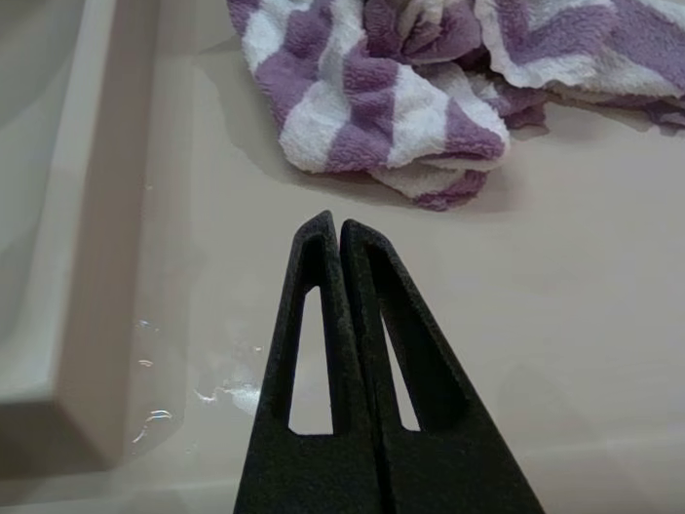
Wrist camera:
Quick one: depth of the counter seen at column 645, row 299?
252 mm
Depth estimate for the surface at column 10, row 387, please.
169 mm
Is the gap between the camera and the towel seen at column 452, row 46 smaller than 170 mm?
no
